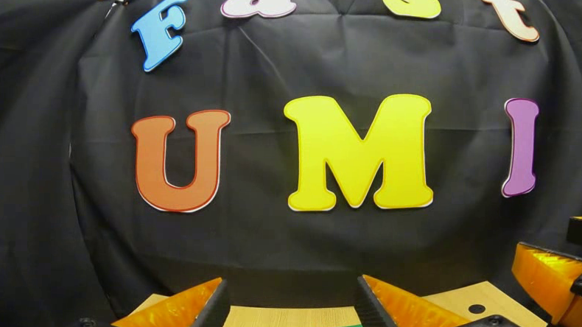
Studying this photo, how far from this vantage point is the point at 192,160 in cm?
51.6

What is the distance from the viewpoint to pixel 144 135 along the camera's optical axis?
52.4cm

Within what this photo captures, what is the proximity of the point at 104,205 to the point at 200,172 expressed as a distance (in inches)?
14.08

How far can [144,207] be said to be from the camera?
0.518 metres

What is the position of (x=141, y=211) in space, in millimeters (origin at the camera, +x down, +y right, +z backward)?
(134, -392, -518)

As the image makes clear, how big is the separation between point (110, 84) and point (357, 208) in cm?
79.4

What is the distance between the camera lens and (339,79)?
477mm

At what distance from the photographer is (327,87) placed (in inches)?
18.93

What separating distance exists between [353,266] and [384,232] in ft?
0.366

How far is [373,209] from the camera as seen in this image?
1.507 feet

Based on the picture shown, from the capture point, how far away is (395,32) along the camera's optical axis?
462mm

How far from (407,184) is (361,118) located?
18.2 centimetres

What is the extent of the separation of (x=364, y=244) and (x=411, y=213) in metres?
0.127

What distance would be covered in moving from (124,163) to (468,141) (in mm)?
870

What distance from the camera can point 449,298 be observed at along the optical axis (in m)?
0.411

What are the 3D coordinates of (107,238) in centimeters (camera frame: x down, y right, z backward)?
(24.6, -56.2, -52.2)

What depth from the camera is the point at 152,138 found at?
52.3 centimetres

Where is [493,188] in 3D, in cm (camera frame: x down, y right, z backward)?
(6.0, 49.9, -41.9)

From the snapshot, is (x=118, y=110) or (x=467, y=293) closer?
(x=467, y=293)
